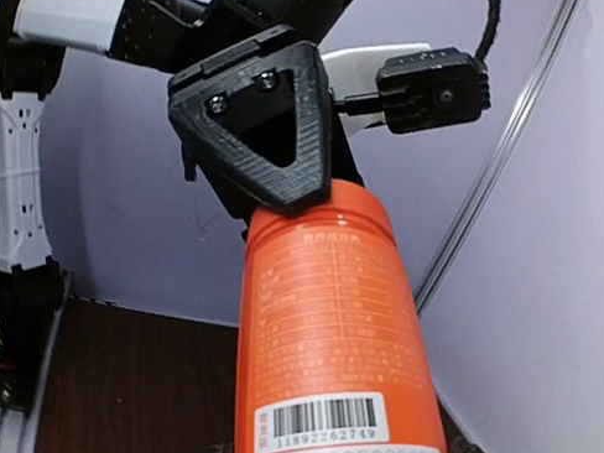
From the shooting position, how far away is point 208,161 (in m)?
0.146

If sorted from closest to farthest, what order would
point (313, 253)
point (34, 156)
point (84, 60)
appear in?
point (313, 253) < point (34, 156) < point (84, 60)

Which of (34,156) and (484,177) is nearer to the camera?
(34,156)

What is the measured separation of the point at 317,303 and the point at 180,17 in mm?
239

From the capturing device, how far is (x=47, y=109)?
1.786 feet

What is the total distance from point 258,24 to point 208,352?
0.545 m

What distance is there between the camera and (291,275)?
0.107 meters

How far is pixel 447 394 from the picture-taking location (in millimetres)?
794

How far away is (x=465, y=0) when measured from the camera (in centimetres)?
65.8

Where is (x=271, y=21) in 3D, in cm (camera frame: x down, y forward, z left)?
(-12.3, 23.2, 2.0)

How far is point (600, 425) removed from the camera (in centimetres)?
48.7

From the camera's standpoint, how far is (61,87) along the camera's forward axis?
538 millimetres

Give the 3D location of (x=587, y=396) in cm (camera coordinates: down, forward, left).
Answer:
(27.4, 52.7, -45.6)

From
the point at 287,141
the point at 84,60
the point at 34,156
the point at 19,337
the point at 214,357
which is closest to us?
the point at 287,141

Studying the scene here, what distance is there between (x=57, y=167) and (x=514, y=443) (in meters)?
0.904

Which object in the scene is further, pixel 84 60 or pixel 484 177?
pixel 484 177

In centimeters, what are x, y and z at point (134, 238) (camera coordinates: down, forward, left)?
(1.8, 67.8, 28.6)

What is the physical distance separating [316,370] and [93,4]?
338 millimetres

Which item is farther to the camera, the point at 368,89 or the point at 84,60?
the point at 84,60

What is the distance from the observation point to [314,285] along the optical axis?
0.102 meters

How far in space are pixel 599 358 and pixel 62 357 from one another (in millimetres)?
813

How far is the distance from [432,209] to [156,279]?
564 mm

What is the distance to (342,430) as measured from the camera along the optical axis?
7.5cm
